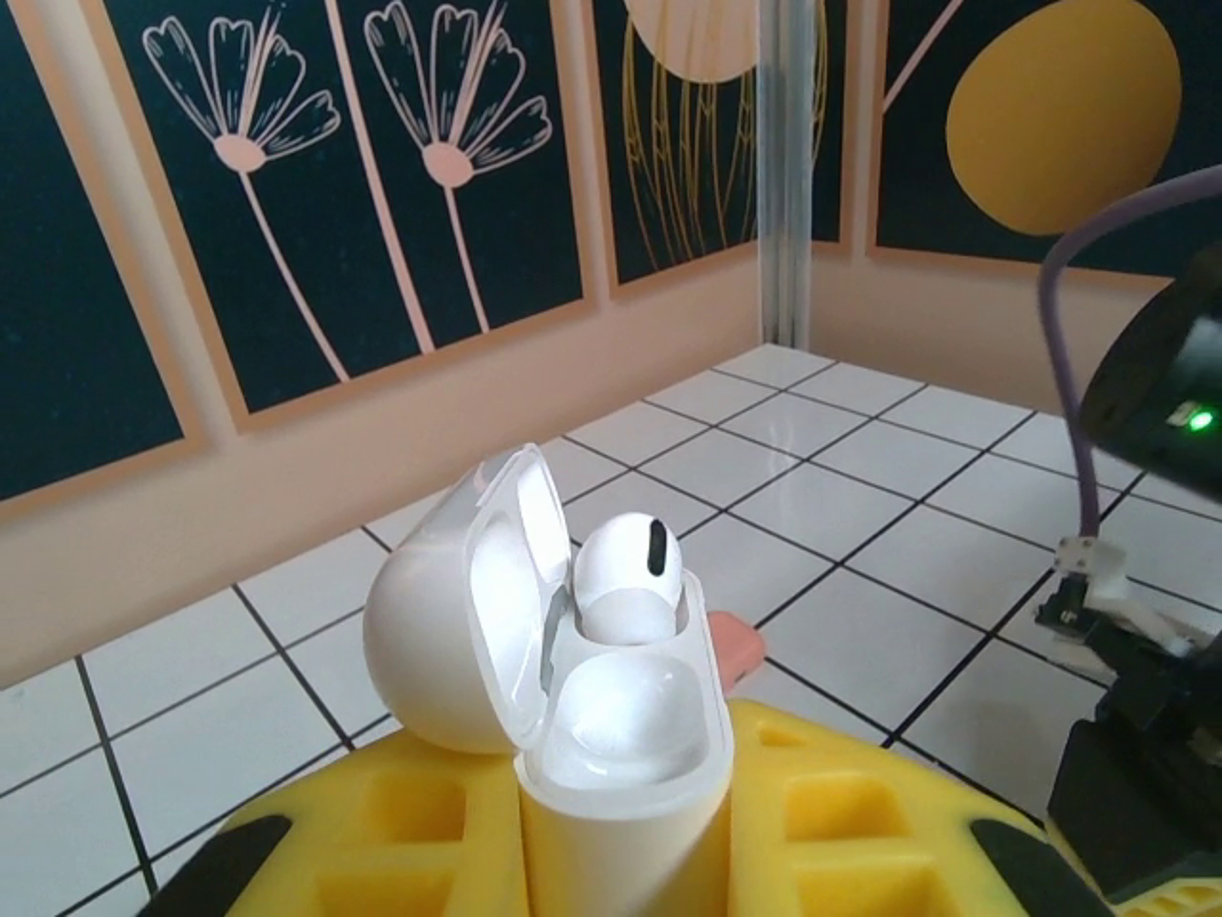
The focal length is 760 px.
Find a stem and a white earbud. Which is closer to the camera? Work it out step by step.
Stem: at (256, 209), depth ≈ 48.9 cm
White earbud: at (631, 564), depth ≈ 10.0 cm
Comparison: 10.0 < 48.9
Closer to the camera: white earbud
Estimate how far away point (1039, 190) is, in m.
0.643
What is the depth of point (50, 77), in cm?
40.4
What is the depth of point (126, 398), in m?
0.472
